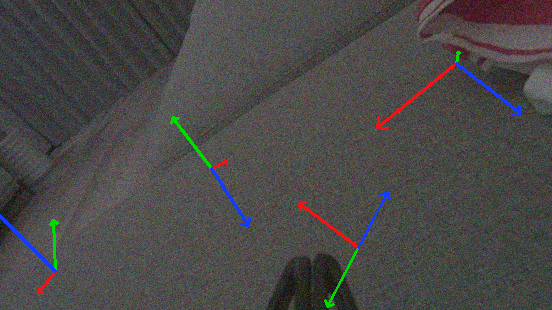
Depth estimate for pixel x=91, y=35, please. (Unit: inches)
138.8
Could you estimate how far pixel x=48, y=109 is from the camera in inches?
147.3
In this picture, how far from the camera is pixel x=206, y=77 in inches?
27.5
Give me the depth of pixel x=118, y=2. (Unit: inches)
135.4
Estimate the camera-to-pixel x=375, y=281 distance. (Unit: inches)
6.5
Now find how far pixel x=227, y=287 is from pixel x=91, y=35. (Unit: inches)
146.3
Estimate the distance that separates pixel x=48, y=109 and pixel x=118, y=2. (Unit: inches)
43.0
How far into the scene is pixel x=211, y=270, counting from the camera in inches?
9.1
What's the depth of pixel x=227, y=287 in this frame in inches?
8.4
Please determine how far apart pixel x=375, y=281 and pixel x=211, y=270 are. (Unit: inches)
4.1
